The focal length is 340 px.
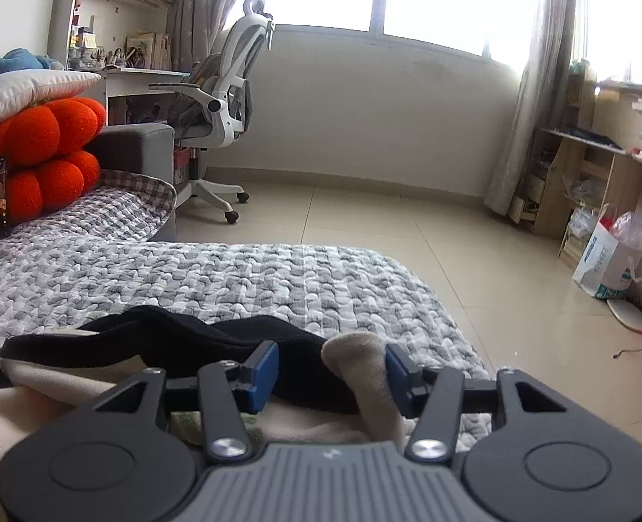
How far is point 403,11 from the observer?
1826 millimetres

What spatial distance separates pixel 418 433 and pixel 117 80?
5.114 feet

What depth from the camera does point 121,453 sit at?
1.92 inches

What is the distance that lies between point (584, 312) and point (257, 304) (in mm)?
1467

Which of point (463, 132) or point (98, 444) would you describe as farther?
point (463, 132)

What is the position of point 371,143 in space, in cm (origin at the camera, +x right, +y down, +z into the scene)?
(34.0, -79.5, 220.6)

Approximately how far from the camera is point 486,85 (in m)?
1.957

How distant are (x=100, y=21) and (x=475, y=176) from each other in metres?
2.652

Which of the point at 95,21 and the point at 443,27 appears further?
the point at 443,27

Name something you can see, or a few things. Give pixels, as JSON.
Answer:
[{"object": "beige roll", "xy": [359, 353]}]

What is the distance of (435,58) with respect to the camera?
1920 mm

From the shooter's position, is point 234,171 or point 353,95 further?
point 234,171

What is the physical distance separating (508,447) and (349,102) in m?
2.315

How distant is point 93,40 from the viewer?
107.6 cm

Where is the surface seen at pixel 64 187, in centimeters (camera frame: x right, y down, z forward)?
(-54.0, -15.7, 56.0)

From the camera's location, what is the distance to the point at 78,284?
33.5cm

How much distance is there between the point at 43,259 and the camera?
14.14 inches

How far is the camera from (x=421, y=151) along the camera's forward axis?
7.223 feet
